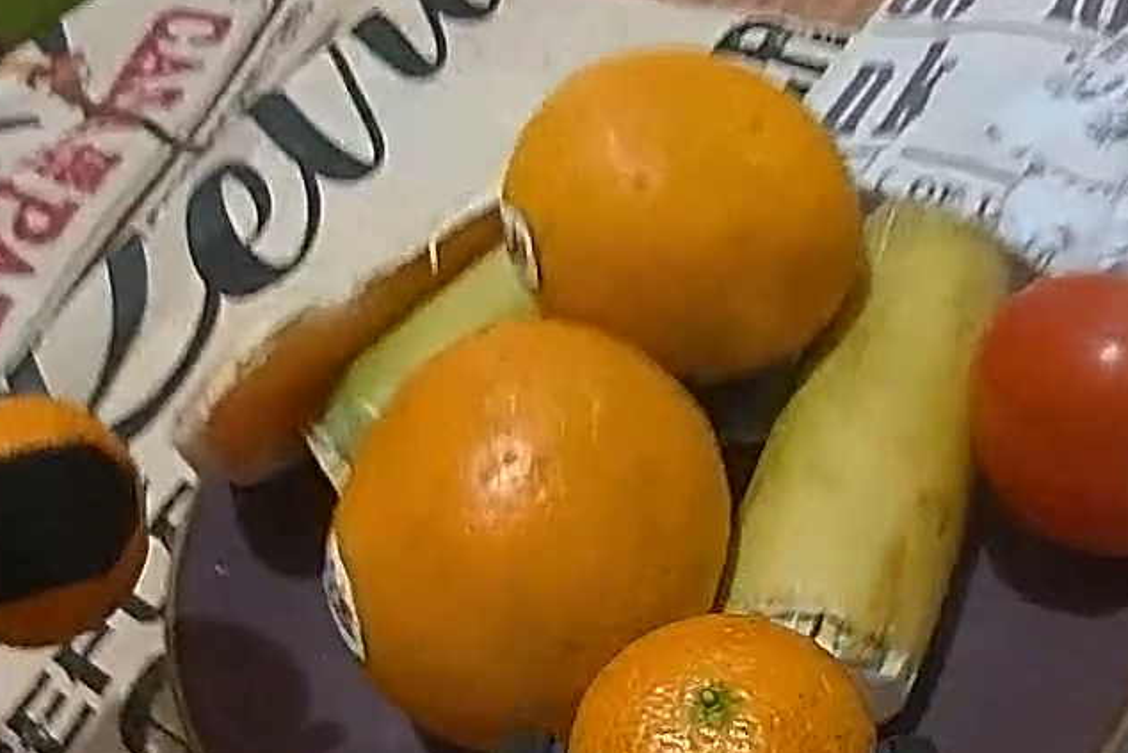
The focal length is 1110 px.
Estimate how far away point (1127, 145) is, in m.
0.277
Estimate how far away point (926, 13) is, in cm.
34.0
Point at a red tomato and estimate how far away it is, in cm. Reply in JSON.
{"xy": [1112, 422], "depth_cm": 15.9}
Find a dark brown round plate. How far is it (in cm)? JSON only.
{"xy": [1043, 679], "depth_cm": 17.4}
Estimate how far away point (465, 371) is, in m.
0.158
